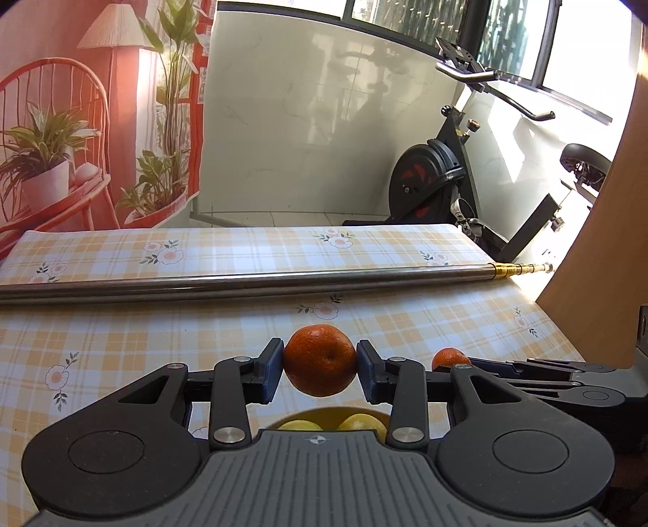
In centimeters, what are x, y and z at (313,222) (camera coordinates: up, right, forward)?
(27.0, -2.5, 154.0)

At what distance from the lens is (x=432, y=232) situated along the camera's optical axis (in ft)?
1.975

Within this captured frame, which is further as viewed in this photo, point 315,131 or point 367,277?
point 315,131

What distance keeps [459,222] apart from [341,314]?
0.672m

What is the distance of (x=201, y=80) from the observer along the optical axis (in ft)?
2.884

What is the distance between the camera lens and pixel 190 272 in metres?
0.374

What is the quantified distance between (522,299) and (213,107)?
50.40 inches

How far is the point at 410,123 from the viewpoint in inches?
55.70

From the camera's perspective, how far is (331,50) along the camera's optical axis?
108.0 centimetres

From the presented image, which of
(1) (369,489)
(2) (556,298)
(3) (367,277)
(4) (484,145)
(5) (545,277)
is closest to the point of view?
(1) (369,489)

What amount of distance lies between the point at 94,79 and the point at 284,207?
44.77 inches

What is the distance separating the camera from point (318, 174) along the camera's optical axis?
57.78 inches

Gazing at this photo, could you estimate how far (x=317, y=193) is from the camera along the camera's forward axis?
5.042 ft

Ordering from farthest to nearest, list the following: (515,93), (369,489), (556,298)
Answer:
1. (515,93)
2. (556,298)
3. (369,489)

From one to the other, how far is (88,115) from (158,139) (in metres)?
0.321

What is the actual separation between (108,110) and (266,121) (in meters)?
0.785

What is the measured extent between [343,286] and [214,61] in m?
1.158

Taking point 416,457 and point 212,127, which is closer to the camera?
point 416,457

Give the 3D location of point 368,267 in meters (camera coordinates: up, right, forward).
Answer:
(0.012, 0.077, 0.456)

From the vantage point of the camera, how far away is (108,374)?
23.2 centimetres

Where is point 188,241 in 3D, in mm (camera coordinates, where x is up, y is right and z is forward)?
(50, -195, 426)

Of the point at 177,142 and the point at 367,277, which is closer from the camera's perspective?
the point at 367,277

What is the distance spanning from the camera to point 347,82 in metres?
1.203
